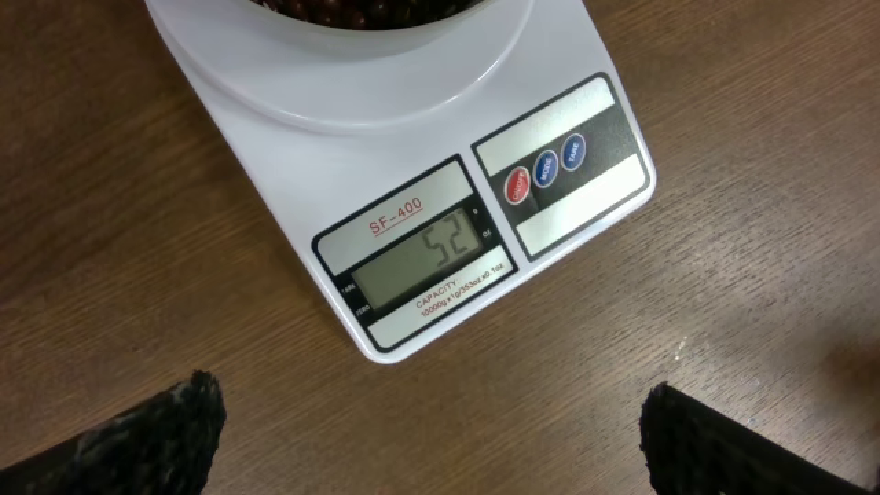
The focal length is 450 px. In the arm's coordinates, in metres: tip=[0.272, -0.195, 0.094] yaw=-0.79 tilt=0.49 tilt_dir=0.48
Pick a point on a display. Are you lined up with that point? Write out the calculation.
Display: at (444, 245)
Going straight down, the gripper lands at: (404, 333)
Offset right in the image ≈ 0.015 m
Offset up in the image ≈ 0.036 m
Image right, in the arm's axes = (cos(yaw), sin(yaw)) = (cos(-0.79), sin(-0.79)) = (0.704, -0.710)
Image up, in the arm's axes = (-sin(yaw), cos(yaw)) = (0.710, 0.704)
Move = offset right · image right + offset up · image up = 0.015 · (0.704, -0.710) + 0.036 · (0.710, 0.704) = (0.036, 0.015) m
Target = tip + move = (0.272, -0.195) + (0.036, 0.015) = (0.308, -0.180) m
Distance to move = √(0.036² + 0.015²) = 0.039 m
Lined up (within 0.02 m)? 0.039 ≥ 0.02, so no
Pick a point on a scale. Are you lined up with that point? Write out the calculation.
Scale: at (444, 157)
Going straight down, the gripper lands at: (404, 333)
Offset right in the image ≈ 0.014 m
Offset up in the image ≈ 0.071 m
Image right, in the arm's axes = (cos(yaw), sin(yaw)) = (cos(-0.79), sin(-0.79)) = (0.704, -0.710)
Image up, in the arm's axes = (-sin(yaw), cos(yaw)) = (0.710, 0.704)
Move = offset right · image right + offset up · image up = 0.014 · (0.704, -0.710) + 0.071 · (0.710, 0.704) = (0.060, 0.040) m
Target = tip + move = (0.272, -0.195) + (0.060, 0.040) = (0.332, -0.155) m
Distance to move = √(0.060² + 0.040²) = 0.072 m
Lined up (within 0.02 m)? 0.072 ≥ 0.02, so no
